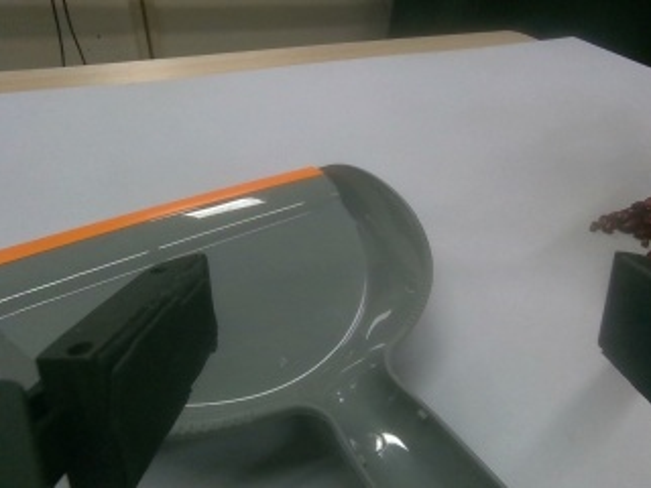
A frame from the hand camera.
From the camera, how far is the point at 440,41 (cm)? 58.7 cm
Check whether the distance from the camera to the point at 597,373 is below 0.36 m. Yes
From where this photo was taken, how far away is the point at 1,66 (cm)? 115.4 cm
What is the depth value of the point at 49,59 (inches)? 46.9 in
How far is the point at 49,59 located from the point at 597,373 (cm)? 140.6 cm
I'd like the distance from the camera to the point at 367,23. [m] 1.627 m
